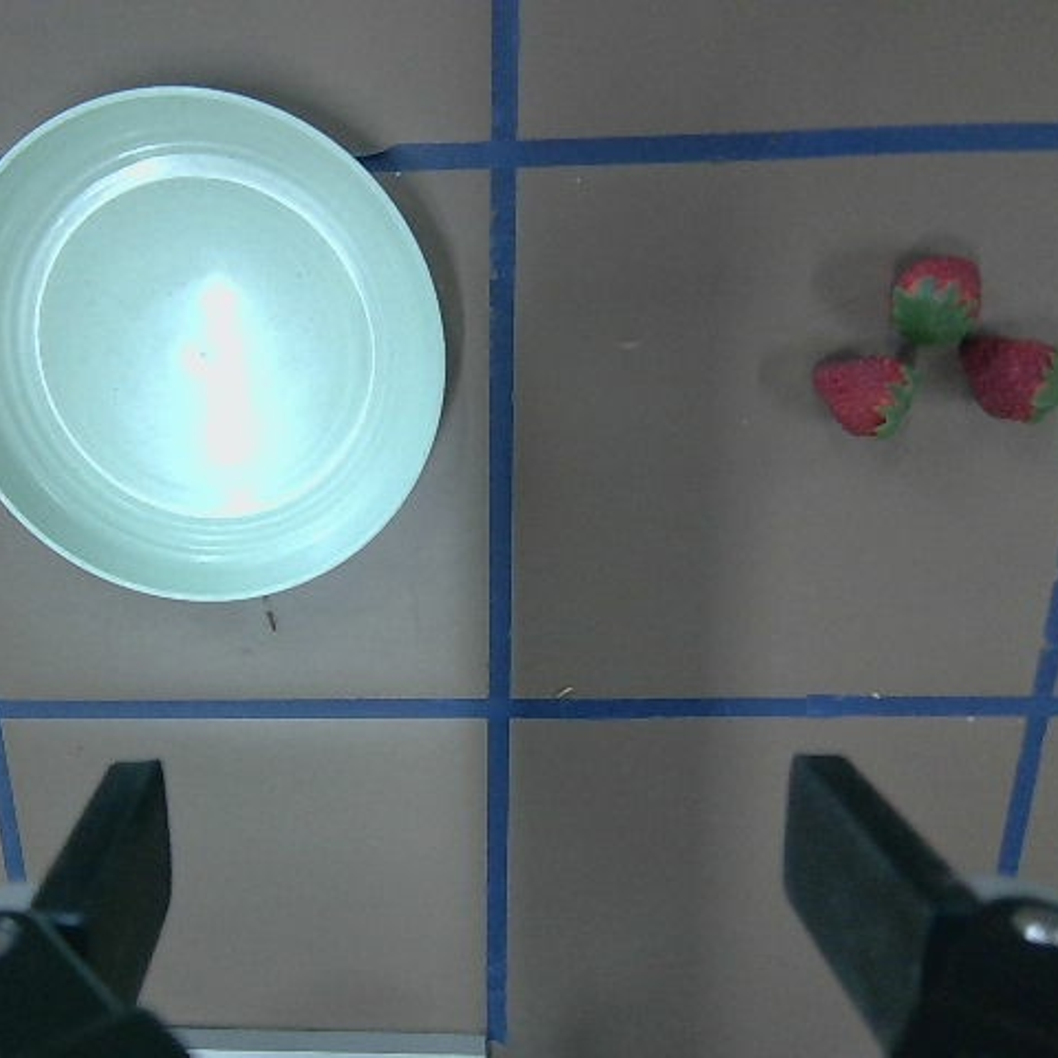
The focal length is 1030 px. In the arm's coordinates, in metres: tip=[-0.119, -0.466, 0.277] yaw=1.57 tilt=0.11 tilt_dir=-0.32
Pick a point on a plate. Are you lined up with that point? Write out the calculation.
Plate: pixel (190, 320)
Going straight down, the gripper lands at: (468, 410)
Gap right in the picture ≈ -0.110 m
Gap up in the picture ≈ 0.038 m
Picture right, in the arm's axes = (cos(yaw), sin(yaw)) = (cos(1.57), sin(1.57)) = (0.001, 1.000)
Picture up, in the arm's axes = (-sin(yaw), cos(yaw)) = (-1.000, 0.001)
Move = gap right × picture right + gap up × picture up = -0.110 × (0.001, 1.000) + 0.038 × (-1.000, 0.001) = (-0.038, -0.110) m
Goal = tip + move = (-0.119, -0.466) + (-0.038, -0.110) = (-0.157, -0.576) m
Distance to move = √((-0.038)² + (-0.110)²) = 0.116 m
Lined up (within 0.02 m)? 0.116 ≥ 0.02, so no
